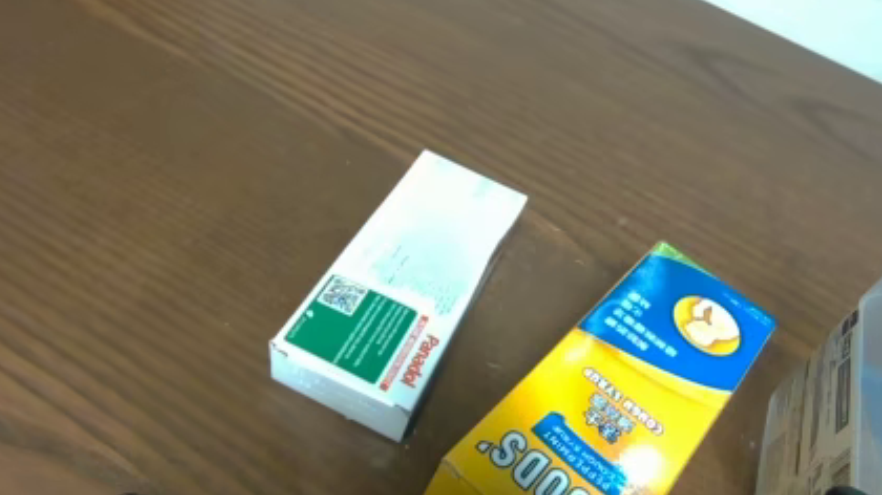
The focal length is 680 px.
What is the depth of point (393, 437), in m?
0.236
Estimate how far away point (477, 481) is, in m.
0.192
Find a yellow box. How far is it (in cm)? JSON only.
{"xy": [555, 481], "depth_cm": 19.8}
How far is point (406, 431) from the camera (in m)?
0.241
